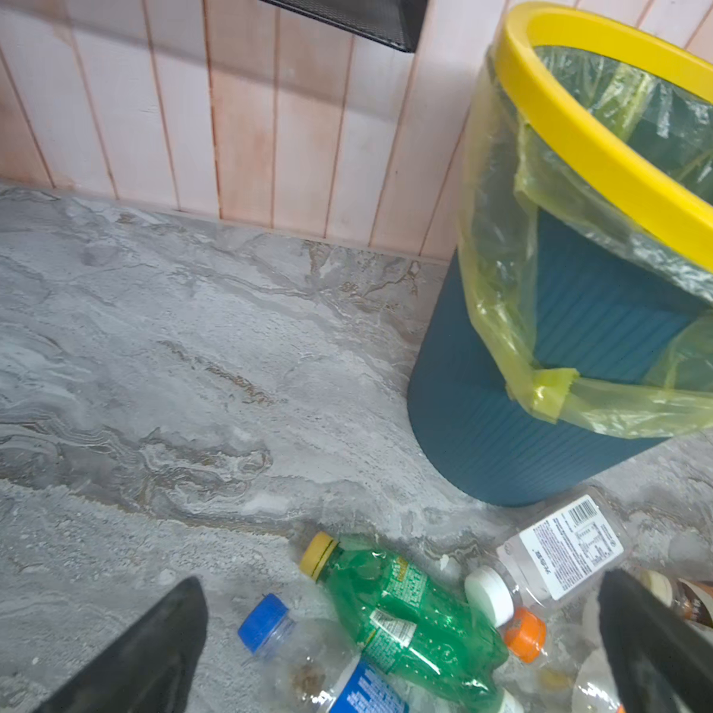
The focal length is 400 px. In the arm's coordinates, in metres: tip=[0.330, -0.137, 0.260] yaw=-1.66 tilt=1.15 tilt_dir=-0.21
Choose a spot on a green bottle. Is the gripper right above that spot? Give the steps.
Green bottle: pixel (420, 634)
Where the gripper would land: (307, 670)
Gap right in the picture ≈ 0.071 m
Gap up in the picture ≈ 0.016 m
Picture right, in the arm's axes = (cos(yaw), sin(yaw)) = (cos(-1.66), sin(-1.66)) = (-0.089, -0.996)
Picture up, in the arm's axes = (-sin(yaw), cos(yaw)) = (0.996, -0.089)
Move = gap right × picture right + gap up × picture up = 0.071 × (-0.089, -0.996) + 0.016 × (0.996, -0.089) = (0.010, -0.072) m
Target = tip + move = (0.330, -0.137) + (0.010, -0.072) = (0.340, -0.209) m
Length of the move = √(0.010² + (-0.072)²) = 0.073 m
Lined up (within 0.02 m)? 0.073 ≥ 0.02, so no
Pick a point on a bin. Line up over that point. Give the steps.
Bin: pixel (697, 273)
Where the gripper would land: (307, 670)
Gap right in the picture ≈ 0.097 m
Gap up in the picture ≈ 0.091 m
Picture right, in the arm's axes = (cos(yaw), sin(yaw)) = (cos(-1.66), sin(-1.66)) = (-0.089, -0.996)
Picture up, in the arm's axes = (-sin(yaw), cos(yaw)) = (0.996, -0.089)
Move = gap right × picture right + gap up × picture up = 0.097 × (-0.089, -0.996) + 0.091 × (0.996, -0.089) = (0.082, -0.105) m
Target = tip + move = (0.330, -0.137) + (0.082, -0.105) = (0.412, -0.242) m
Length of the move = √(0.082² + (-0.105)²) = 0.133 m
Lined up already (within 0.02 m)? 0.133 ≥ 0.02, so no
